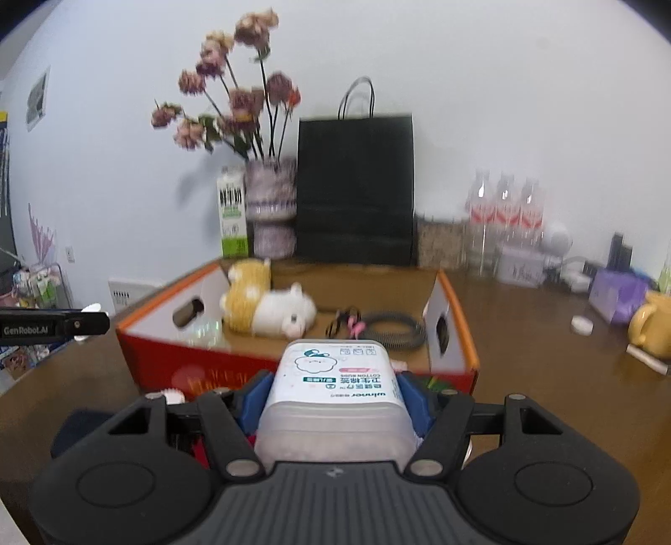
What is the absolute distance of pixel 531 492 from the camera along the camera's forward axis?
1.64 inches

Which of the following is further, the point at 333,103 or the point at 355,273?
the point at 333,103

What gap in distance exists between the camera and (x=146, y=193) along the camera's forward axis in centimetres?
90.5

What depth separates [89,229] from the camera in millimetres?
1062

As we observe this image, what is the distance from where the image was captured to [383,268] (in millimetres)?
422

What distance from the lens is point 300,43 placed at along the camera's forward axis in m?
0.60

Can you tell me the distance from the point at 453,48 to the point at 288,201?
56.3 cm

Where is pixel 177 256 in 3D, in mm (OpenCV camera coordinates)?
(-549, -158, 966)

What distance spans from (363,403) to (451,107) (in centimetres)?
73.6

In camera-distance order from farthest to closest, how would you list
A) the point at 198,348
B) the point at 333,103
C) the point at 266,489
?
the point at 333,103 → the point at 198,348 → the point at 266,489

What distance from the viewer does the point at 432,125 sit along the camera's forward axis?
618mm

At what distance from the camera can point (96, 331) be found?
0.17 metres

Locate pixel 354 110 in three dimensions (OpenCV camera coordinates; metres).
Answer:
(0.043, -0.464, 0.651)

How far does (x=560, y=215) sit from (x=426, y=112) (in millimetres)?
412

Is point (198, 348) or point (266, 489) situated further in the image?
point (198, 348)

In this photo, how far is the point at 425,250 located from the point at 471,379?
47.3 centimetres

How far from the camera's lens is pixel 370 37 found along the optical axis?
1.822 feet

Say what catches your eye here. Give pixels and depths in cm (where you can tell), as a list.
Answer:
- cotton-swab tub (331,394): 10.1 cm
- coiled black cable (390,327)
